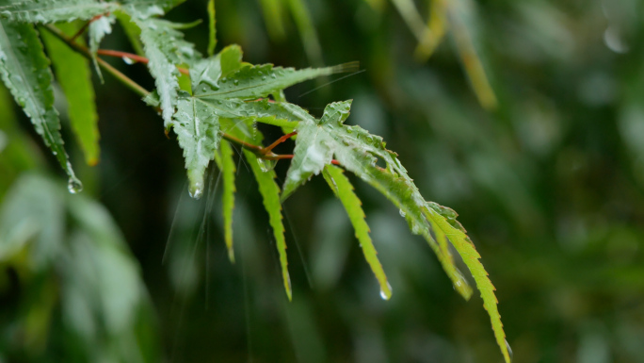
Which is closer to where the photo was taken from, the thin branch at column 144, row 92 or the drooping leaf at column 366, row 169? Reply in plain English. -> It looks like the drooping leaf is nearer.
